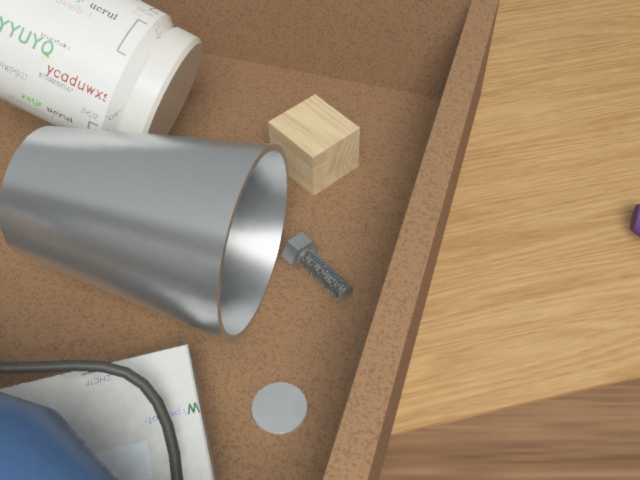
In the real scene, the point at (439, 33) and the coin at (279, 408) are separated by 0.23 metres, point to point.
From the lens, the cup at (152, 218) is about 0.30 metres away.
From where the picture was taken, the bolt at (315, 265) is about 0.37 metres away.
The z-distance from the camera to the point at (76, 464) is 0.22 metres.
The 3D distance between the bolt at (315, 265) and the cup at (152, 218) comes to 0.09 metres.
Relative to the camera, the jar at (96, 63) sits at a depth of 0.35 metres.
